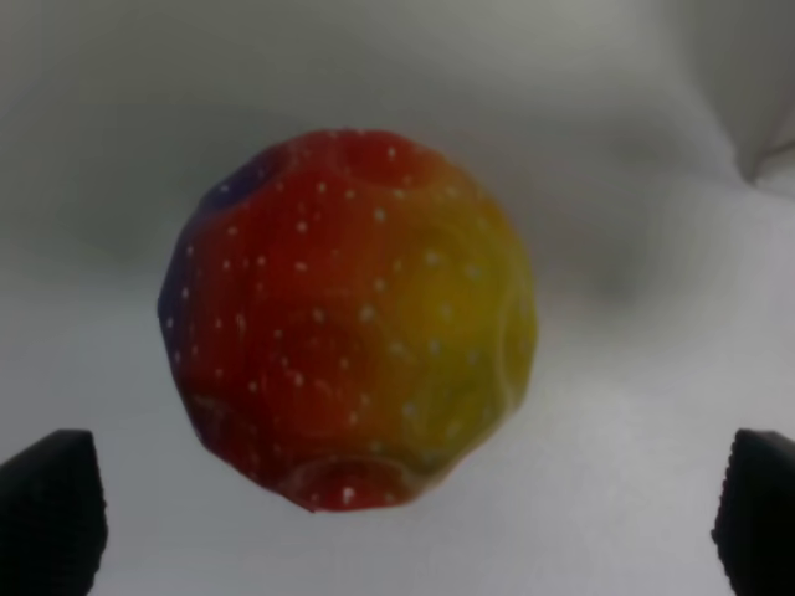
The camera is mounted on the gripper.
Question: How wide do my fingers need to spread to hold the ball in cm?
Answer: Approximately 5.9 cm.

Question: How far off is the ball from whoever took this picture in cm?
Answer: I'd say 10.5 cm.

